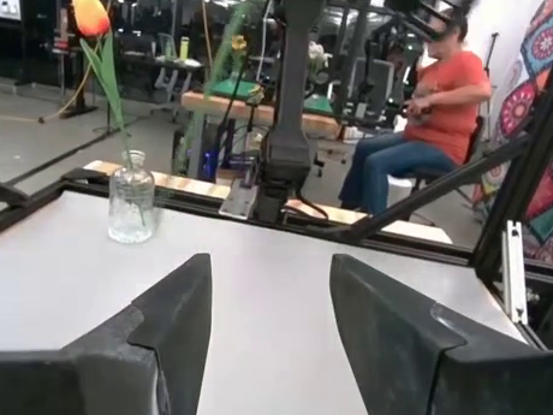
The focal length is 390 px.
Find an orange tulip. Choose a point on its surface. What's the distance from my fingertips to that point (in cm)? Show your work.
Where the fingertips would meet: at (272, 274), depth: about 11.0 cm
Orange tulip: at (91, 17), depth: about 43.1 cm
Forward = object depth - fingertip depth = 43.1 - 11.0 = 32.1 cm
Right of the fingertips: about -17.1 cm
Down from the fingertips: about -22.9 cm
Distance = sqrt(forward^2 + right^2 + down^2) = sqrt(32.1^2 + (-17.1)^2 + (-22.9)^2) = 43.0 cm
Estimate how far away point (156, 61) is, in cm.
368.7
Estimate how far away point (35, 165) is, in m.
2.993
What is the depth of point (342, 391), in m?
0.377
